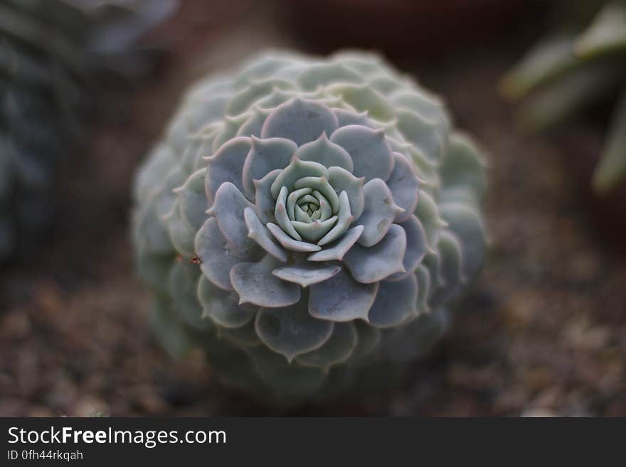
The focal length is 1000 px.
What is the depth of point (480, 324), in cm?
41.4
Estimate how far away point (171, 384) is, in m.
0.385
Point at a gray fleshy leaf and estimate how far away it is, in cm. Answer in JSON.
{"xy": [292, 330], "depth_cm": 30.9}
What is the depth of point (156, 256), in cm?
34.6
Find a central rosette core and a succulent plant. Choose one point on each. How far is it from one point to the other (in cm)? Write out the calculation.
Central rosette core: pixel (308, 206), depth ≈ 30.5 cm
Succulent plant: pixel (307, 222), depth ≈ 30.1 cm
Offset in the image plane ≈ 0.5 cm
Depth offset = 30.5 - 30.1 = 0.4 cm
Total distance = √(offset in the image plane² + depth offset²) = √(0.5² + 0.4²) = 0.6 cm
